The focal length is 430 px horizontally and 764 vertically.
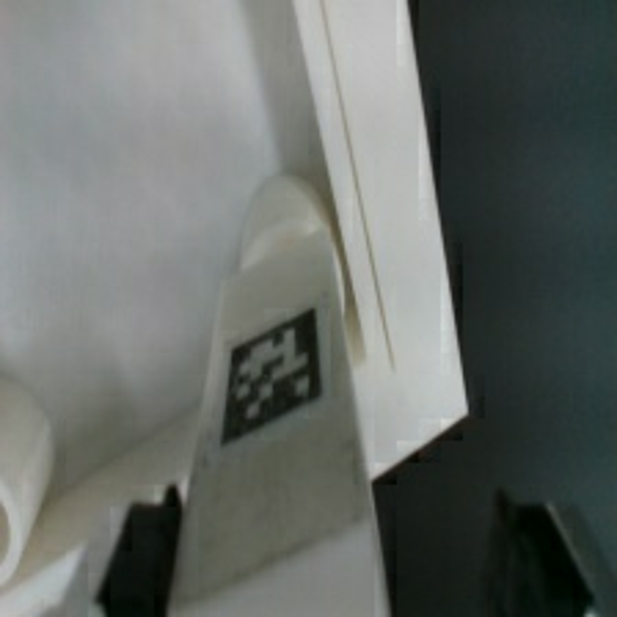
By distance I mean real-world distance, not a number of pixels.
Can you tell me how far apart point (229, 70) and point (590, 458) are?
0.597ft

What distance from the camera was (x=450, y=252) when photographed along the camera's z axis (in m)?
0.167

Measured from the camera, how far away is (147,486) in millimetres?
158

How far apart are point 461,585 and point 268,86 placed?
159mm

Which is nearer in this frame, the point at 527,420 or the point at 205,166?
the point at 205,166

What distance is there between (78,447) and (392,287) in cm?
12.9

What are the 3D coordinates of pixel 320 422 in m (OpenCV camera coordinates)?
(0.001, 0.012, 0.080)

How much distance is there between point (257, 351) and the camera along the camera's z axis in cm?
10.0

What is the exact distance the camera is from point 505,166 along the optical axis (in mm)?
161

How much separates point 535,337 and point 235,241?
0.406 feet

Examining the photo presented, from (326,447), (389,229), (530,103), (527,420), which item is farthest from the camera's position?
(527,420)

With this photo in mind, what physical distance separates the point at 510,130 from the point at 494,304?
0.039 m

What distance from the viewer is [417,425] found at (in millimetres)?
149

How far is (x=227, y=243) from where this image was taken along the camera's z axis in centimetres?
15.9

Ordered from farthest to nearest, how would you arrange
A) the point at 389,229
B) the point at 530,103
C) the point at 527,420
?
the point at 527,420 → the point at 530,103 → the point at 389,229

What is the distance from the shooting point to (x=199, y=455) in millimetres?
85

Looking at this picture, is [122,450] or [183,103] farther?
[122,450]

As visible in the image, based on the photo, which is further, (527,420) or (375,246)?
(527,420)

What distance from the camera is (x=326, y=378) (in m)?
0.086

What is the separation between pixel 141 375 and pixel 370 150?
102 mm

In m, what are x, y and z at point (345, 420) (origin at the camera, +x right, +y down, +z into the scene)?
(0.006, 0.012, 0.078)

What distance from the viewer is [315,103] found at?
12.3 cm

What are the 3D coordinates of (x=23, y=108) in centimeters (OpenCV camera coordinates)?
(-9.4, -3.6, 14.2)
